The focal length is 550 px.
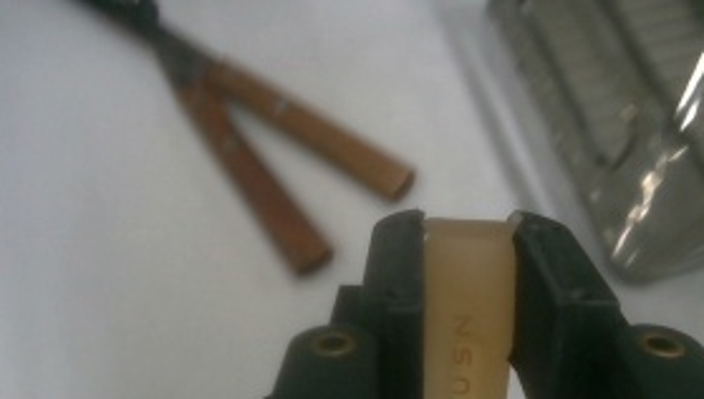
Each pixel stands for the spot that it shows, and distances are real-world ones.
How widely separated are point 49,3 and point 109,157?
9.4 centimetres

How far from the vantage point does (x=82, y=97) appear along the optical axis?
250mm

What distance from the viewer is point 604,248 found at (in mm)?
196

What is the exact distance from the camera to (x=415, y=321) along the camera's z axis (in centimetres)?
6.8

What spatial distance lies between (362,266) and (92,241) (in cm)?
10.3

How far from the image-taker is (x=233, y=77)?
23.5 centimetres

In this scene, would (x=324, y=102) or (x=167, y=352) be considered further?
(x=324, y=102)

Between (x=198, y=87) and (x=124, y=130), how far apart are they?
1.41 inches

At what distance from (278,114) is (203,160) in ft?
0.119

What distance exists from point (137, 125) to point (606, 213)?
190mm

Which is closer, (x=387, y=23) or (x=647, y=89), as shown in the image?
(x=647, y=89)

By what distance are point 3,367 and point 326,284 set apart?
11.3cm

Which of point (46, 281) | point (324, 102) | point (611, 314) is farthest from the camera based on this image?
point (324, 102)

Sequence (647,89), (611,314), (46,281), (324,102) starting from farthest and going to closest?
(324,102) → (46,281) → (647,89) → (611,314)

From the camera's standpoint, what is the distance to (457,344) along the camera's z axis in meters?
0.084

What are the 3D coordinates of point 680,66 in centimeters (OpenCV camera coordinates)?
(14.6, -5.9, 23.0)

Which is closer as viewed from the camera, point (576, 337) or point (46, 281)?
point (576, 337)

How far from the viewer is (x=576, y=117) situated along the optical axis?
0.191 m

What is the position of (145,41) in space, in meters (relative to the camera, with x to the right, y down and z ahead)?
(-0.089, -0.069, 0.255)

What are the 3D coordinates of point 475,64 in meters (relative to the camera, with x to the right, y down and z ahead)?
(0.056, -0.060, 0.242)

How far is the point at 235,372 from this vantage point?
192mm

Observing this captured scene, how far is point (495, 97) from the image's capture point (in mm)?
234

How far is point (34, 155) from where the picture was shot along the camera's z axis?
0.239 m
